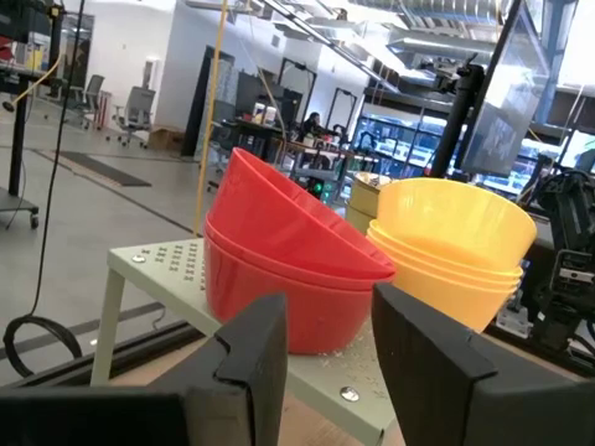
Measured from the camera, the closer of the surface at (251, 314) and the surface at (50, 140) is the surface at (251, 314).
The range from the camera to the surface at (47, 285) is 6.4 feet.
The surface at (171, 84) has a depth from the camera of 17.8 feet.
